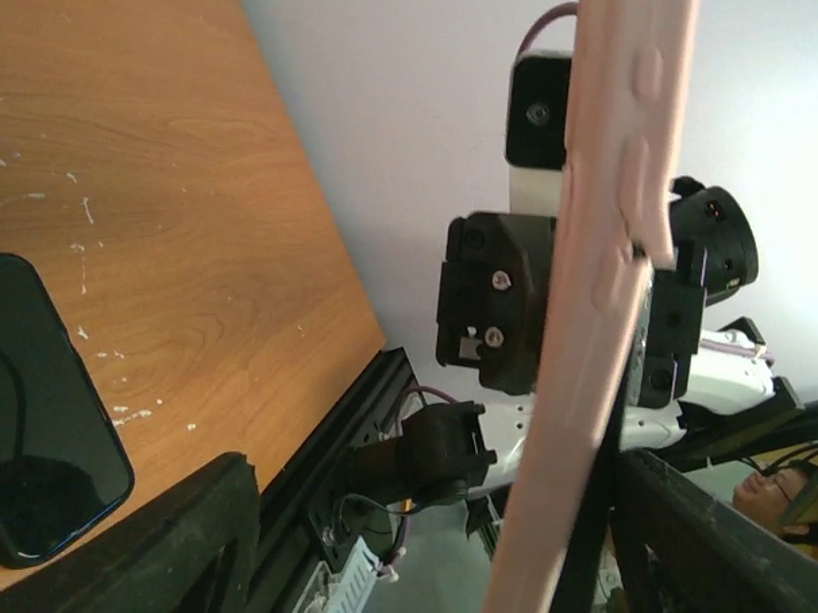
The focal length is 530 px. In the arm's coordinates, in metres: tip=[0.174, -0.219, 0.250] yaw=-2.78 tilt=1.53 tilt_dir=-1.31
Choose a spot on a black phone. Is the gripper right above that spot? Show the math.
Black phone: at (68, 477)
Where the gripper would land: (435, 484)
Offset right in the image ≈ 0.049 m (measured in the arm's xy plane; from this camera angle, the point appears left of the landing spot)
Offset up in the image ≈ 0.117 m
Image right, in the arm's axes = (cos(yaw), sin(yaw)) = (cos(-2.78), sin(-2.78)) = (-0.935, -0.354)
Image up, in the arm's axes = (-sin(yaw), cos(yaw)) = (0.354, -0.935)
Move = offset right × image right + offset up × image up = 0.049 × (-0.935, -0.354) + 0.117 × (0.354, -0.935) = (-0.004, -0.127) m
Target = tip + move = (0.174, -0.219) + (-0.004, -0.127) = (0.170, -0.346) m
Distance to move = √((-0.004)² + (-0.127)²) = 0.127 m
Lined up (within 0.02 m)? 0.127 ≥ 0.02, so no
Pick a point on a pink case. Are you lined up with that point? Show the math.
Pink case: at (637, 8)
Where the gripper would land: (435, 484)
Offset right in the image ≈ -0.056 m (measured in the arm's xy plane; from this camera angle, the point appears right of the landing spot)
Offset up in the image ≈ 0.015 m
Image right, in the arm's axes = (cos(yaw), sin(yaw)) = (cos(-2.78), sin(-2.78)) = (-0.935, -0.354)
Image up, in the arm's axes = (-sin(yaw), cos(yaw)) = (0.354, -0.935)
Move = offset right × image right + offset up × image up = -0.056 × (-0.935, -0.354) + 0.015 × (0.354, -0.935) = (0.058, 0.006) m
Target = tip + move = (0.174, -0.219) + (0.058, 0.006) = (0.232, -0.213) m
Distance to move = √(0.058² + 0.006²) = 0.058 m
Lined up (within 0.02 m)? 0.058 ≥ 0.02, so no
